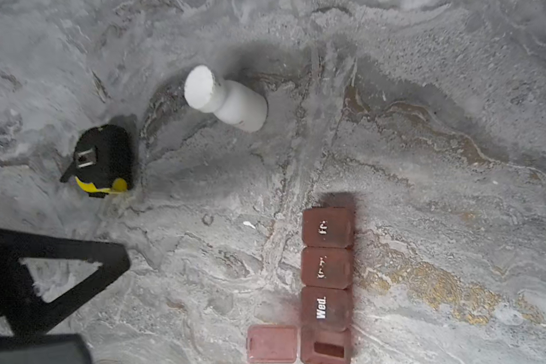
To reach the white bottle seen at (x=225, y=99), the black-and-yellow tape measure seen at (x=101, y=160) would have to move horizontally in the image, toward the right.
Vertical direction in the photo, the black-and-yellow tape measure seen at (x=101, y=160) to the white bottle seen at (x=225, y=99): up.
